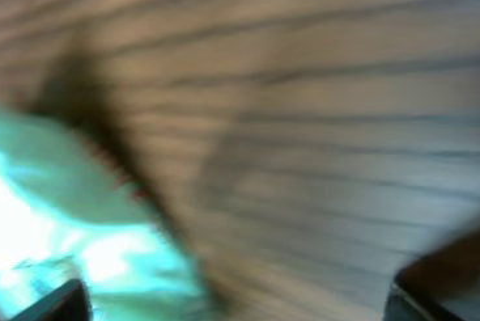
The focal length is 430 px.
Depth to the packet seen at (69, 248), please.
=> Depth: 0.125 m.
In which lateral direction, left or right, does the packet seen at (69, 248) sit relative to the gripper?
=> Left, as far as I can tell.
